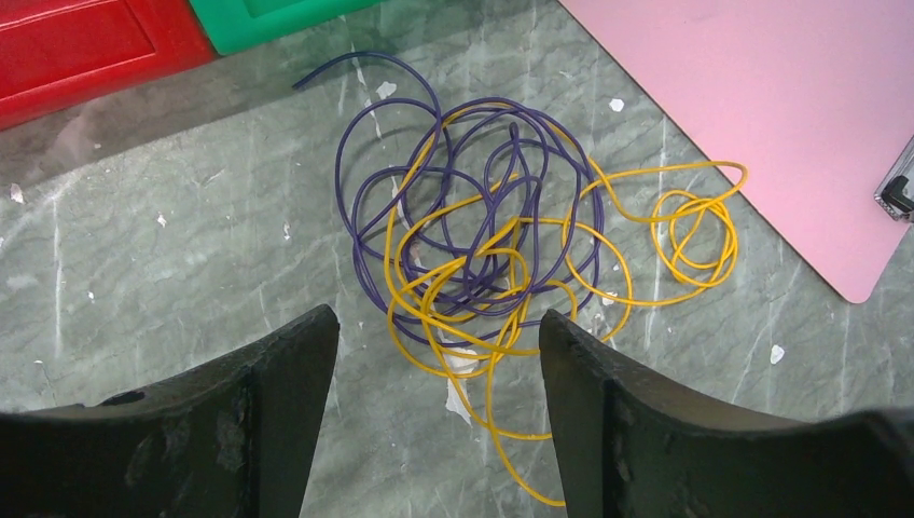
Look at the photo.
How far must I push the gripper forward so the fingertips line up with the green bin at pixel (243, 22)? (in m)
~0.079 meters
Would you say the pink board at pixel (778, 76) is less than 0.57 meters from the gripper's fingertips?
yes
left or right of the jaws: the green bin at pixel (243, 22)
left
